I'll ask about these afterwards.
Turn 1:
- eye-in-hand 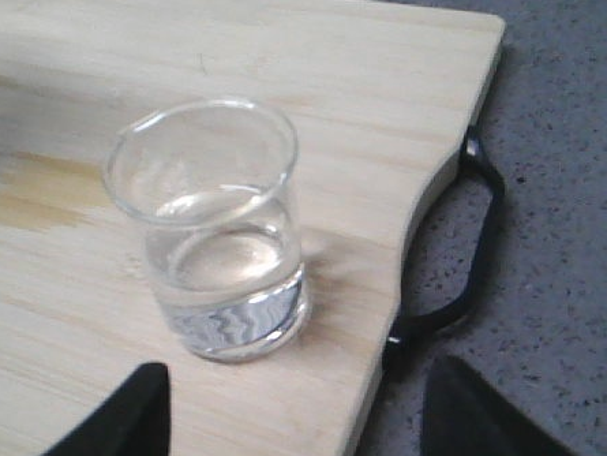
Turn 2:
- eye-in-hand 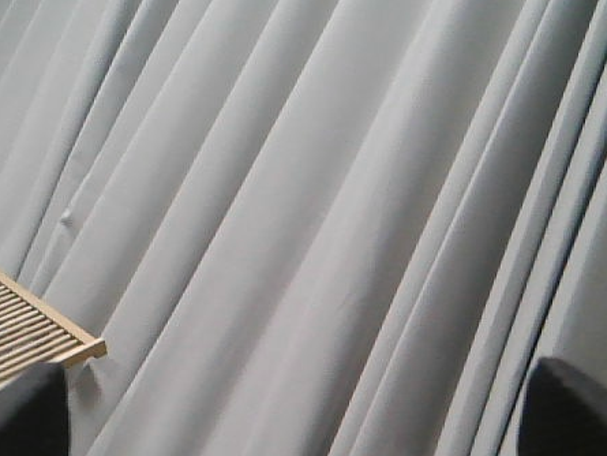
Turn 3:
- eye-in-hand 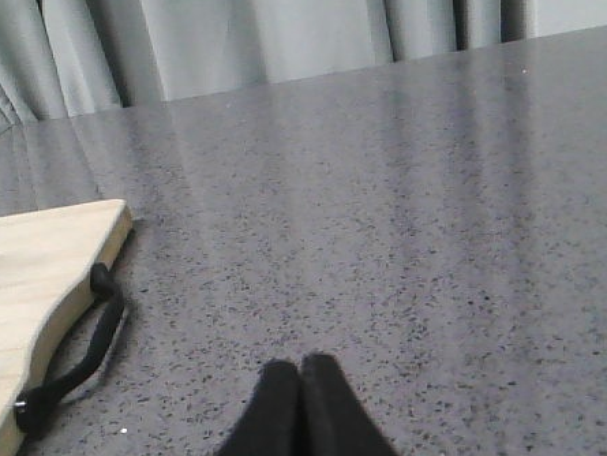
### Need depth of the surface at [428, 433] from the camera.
21.9 cm.

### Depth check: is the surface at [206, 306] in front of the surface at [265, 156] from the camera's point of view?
Yes.

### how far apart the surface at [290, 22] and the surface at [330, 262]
43.8 cm.

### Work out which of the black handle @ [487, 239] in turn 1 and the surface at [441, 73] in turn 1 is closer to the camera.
The black handle @ [487, 239] in turn 1.

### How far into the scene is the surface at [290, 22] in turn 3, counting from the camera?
70.4 cm.

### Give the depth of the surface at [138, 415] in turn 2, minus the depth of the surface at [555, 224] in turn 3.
59.6 cm.

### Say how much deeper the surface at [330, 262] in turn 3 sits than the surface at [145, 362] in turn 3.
5.2 cm.

